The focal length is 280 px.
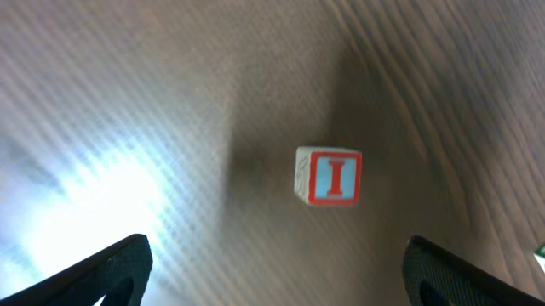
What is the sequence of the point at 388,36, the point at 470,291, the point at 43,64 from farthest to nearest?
1. the point at 388,36
2. the point at 43,64
3. the point at 470,291

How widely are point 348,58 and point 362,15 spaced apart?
1.15 inches

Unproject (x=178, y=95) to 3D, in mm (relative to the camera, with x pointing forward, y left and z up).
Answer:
(165, 58, 35)

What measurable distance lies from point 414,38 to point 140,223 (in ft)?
0.701

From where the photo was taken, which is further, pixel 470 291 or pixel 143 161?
pixel 143 161

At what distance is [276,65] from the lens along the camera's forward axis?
0.173 m

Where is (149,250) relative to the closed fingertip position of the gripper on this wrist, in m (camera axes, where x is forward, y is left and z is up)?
(0.002, 0.044, -0.001)

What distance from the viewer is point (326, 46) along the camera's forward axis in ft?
0.581

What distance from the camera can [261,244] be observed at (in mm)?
179

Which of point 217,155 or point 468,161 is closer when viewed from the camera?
point 217,155

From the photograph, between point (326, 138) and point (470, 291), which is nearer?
point (470, 291)

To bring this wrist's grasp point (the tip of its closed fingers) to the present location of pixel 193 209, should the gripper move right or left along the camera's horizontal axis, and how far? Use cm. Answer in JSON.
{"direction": "left", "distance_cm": 4.9}

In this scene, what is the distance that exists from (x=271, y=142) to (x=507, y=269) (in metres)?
0.210

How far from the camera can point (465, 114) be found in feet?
0.644

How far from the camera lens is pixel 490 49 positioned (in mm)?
196

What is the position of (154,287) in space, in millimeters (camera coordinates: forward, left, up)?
(170, 75, -84)

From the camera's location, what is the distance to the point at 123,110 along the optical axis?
160 millimetres

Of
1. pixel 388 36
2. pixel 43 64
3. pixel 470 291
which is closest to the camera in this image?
pixel 470 291

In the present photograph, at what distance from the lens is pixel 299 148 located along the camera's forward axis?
0.176m

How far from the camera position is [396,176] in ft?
0.627

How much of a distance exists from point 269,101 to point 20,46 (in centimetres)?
14.1

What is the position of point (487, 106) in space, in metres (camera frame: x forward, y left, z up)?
(0.199, -0.154, 0.034)

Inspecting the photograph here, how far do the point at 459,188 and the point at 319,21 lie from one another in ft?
0.506

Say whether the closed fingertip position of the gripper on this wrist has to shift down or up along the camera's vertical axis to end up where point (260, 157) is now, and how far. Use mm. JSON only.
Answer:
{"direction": "up", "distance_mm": 31}

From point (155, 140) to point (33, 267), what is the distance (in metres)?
0.101

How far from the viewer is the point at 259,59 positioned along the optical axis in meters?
0.171

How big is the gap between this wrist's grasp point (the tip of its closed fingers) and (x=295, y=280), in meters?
0.105
